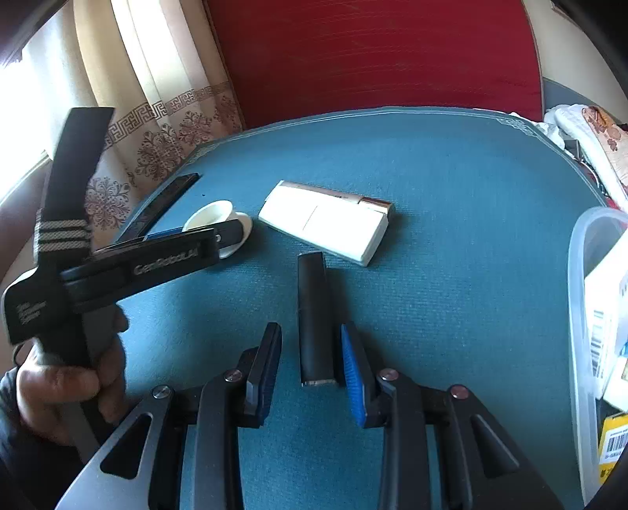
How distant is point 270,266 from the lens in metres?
0.176

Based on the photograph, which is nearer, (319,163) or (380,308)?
(380,308)

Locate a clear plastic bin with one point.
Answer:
(589, 314)

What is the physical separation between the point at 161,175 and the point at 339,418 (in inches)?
23.14

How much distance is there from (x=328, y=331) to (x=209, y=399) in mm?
67

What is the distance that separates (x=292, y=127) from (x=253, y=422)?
46.0 centimetres

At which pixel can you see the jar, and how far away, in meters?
(212, 214), 0.202 meters

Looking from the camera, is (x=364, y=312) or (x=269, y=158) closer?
(x=364, y=312)

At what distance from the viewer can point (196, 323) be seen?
0.520ft

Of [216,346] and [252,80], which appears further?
[252,80]

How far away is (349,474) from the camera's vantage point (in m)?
0.079

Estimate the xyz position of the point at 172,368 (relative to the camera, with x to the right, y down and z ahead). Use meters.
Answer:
(-0.094, 0.069, 0.138)

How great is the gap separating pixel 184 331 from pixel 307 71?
3.775 feet

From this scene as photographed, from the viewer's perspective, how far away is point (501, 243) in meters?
0.133

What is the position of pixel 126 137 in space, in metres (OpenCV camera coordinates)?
(-0.411, -0.296, 0.369)

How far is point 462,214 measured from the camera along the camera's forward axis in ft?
0.526

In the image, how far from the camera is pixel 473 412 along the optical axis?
49 mm

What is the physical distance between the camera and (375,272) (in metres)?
0.149

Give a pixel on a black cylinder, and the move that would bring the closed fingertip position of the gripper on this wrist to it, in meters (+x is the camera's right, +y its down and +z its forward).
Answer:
(314, 314), offset (0.002, -0.014, -0.010)

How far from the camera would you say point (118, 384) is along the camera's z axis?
3.89 inches
